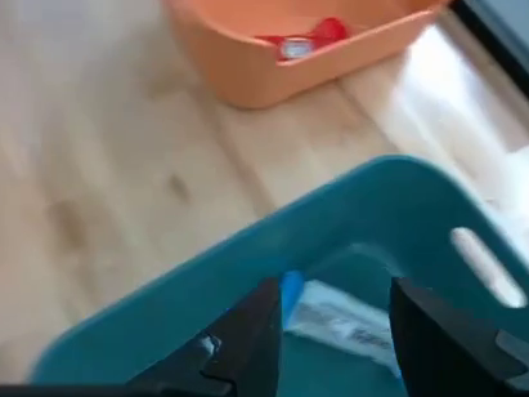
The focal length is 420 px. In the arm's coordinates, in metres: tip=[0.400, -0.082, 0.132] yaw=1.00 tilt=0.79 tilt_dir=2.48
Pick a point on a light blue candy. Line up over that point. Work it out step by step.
Light blue candy: at (340, 326)
Going straight down, the gripper lands at: (303, 360)
Gap right in the picture ≈ 0.018 m
Gap up in the picture ≈ 0.016 m
Picture right, in the arm's axes = (cos(yaw), sin(yaw)) = (cos(1.00), sin(1.00)) = (0.540, 0.841)
Picture up, in the arm's axes = (-sin(yaw), cos(yaw)) = (-0.841, 0.540)
Move = gap right × picture right + gap up × picture up = 0.018 × (0.540, 0.841) + 0.016 × (-0.841, 0.540) = (-0.004, 0.024) m
Goal = tip + move = (0.400, -0.082) + (-0.004, 0.024) = (0.396, -0.058) m
Distance to move = √((-0.004)² + 0.024²) = 0.024 m
Lined up to begin with (within 0.02 m)? 0.024 ≥ 0.02, so no
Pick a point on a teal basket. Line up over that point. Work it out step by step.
Teal basket: at (413, 219)
Going straight down, the gripper lands at: (303, 360)
Gap right in the picture ≈ 0.055 m
Gap up in the picture ≈ 0.068 m
Picture right, in the arm's axes = (cos(yaw), sin(yaw)) = (cos(1.00), sin(1.00)) = (0.540, 0.841)
Picture up, in the arm's axes = (-sin(yaw), cos(yaw)) = (-0.841, 0.540)
Move = gap right × picture right + gap up × picture up = 0.055 × (0.540, 0.841) + 0.068 × (-0.841, 0.540) = (-0.027, 0.083) m
Goal = tip + move = (0.400, -0.082) + (-0.027, 0.083) = (0.373, 0.001) m
Distance to move = √((-0.027)² + 0.083²) = 0.087 m
Lined up to begin with (within 0.02 m)? 0.087 ≥ 0.02, so no
